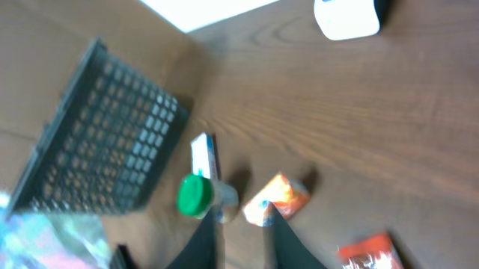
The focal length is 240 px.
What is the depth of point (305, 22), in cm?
46.8
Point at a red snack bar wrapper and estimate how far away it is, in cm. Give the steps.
Location: (368, 254)
Edges: (338, 251), (395, 251)
Span in the image = 395 - 338 = 57 px
Actual span ≈ 5.6 cm
Depth = focal length * actual span / span in the image = 240 * 5.6 / 57 = 23.6 cm
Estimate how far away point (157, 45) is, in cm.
94.5
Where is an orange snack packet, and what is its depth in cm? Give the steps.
Location: (283, 193)
Edges: (254, 224), (297, 182)
Span in the image = sqrt((297 - 254)^2 + (224 - 182)^2) = 60 px
Actual span ≈ 7.9 cm
Depth = focal length * actual span / span in the image = 240 * 7.9 / 60 = 31.6 cm
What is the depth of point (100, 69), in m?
0.491
